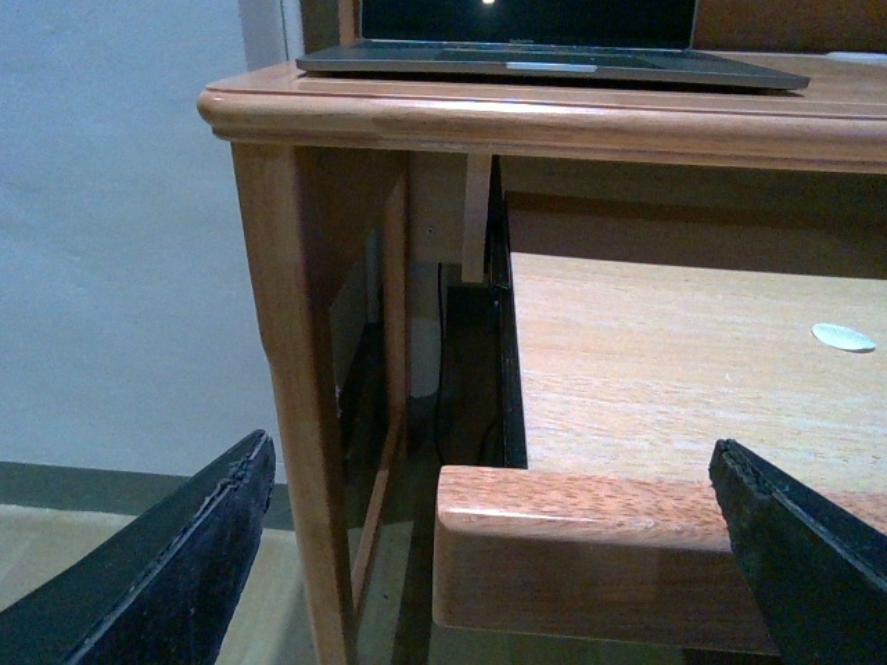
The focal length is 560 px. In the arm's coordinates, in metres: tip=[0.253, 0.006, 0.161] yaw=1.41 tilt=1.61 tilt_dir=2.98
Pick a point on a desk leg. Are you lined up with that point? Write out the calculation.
Desk leg: pixel (298, 359)
Going straight down, the gripper lands at: (474, 636)
Offset right in the picture ≈ -0.104 m
Offset up in the picture ≈ 0.252 m
Picture right, in the arm's axes = (cos(yaw), sin(yaw)) = (cos(1.41), sin(1.41)) = (0.160, 0.987)
Picture up, in the arm's axes = (-sin(yaw), cos(yaw)) = (-0.987, 0.160)
Move = offset right * picture right + offset up * picture up = -0.104 * (0.160, 0.987) + 0.252 * (-0.987, 0.160) = (-0.265, -0.062) m
Target = tip + move = (0.253, 0.006) + (-0.265, -0.062) = (-0.012, -0.056) m
Distance to move = sqrt((-0.265)^2 + (-0.062)^2) = 0.272 m
Lined up (within 0.02 m)? 0.272 >= 0.02, so no
